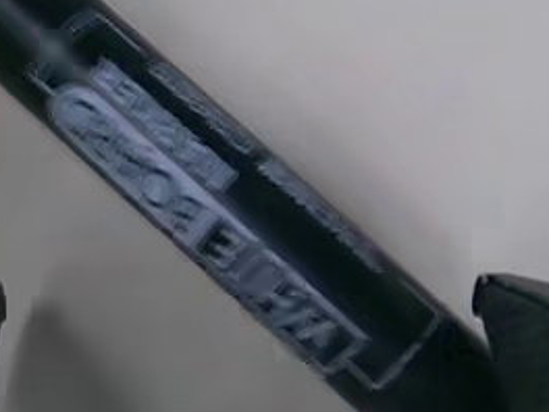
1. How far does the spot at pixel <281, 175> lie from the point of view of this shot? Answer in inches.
around 4.6 in
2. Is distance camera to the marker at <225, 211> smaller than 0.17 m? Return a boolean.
true
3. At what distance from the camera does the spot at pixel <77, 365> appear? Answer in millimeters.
around 114 mm
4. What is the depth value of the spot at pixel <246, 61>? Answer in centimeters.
around 14.0 cm
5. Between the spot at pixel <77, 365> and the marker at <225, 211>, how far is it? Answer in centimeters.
around 3.0 cm
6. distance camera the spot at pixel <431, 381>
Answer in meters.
around 0.111 m
